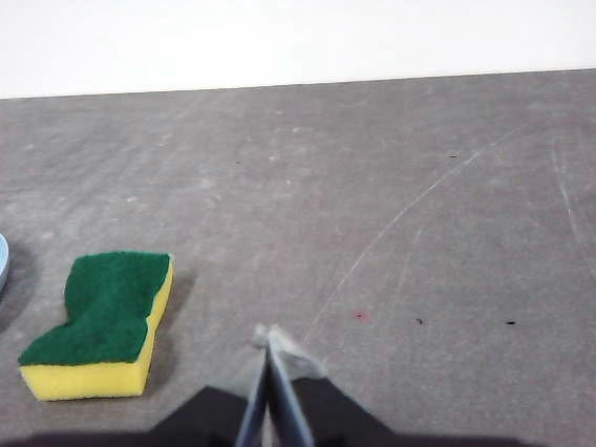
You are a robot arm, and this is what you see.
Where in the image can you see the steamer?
not in this picture
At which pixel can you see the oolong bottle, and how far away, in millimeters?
not in the image
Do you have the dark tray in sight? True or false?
false
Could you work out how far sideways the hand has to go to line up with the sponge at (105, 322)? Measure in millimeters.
95 mm left
